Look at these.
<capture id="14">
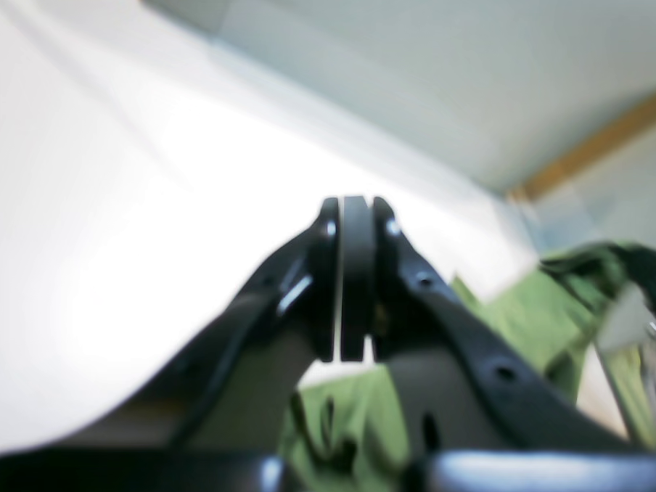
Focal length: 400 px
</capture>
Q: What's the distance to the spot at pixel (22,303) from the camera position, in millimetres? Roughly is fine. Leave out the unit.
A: 298
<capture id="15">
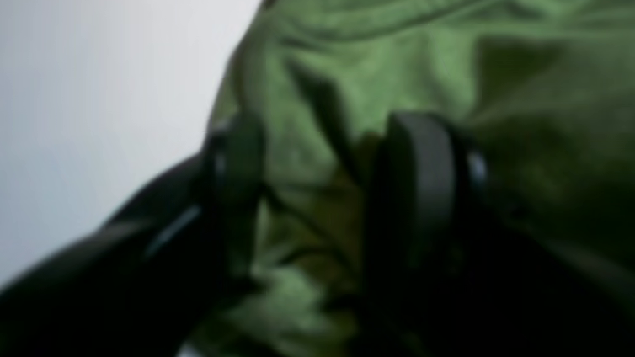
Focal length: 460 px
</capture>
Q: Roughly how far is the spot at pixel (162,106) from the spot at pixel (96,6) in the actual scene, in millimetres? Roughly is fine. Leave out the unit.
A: 33
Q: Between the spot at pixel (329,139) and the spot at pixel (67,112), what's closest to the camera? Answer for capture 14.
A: spot at pixel (67,112)
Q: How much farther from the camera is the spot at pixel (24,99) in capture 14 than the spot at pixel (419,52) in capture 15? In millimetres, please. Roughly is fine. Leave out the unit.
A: 248
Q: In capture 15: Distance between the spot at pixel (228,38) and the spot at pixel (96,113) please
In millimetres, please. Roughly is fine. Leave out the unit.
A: 43
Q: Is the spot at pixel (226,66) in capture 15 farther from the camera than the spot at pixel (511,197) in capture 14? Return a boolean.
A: False
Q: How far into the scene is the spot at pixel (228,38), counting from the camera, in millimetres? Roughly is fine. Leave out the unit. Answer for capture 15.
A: 136
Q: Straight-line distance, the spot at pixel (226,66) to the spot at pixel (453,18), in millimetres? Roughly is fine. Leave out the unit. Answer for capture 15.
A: 70
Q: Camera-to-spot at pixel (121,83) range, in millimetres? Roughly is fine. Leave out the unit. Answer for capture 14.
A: 451
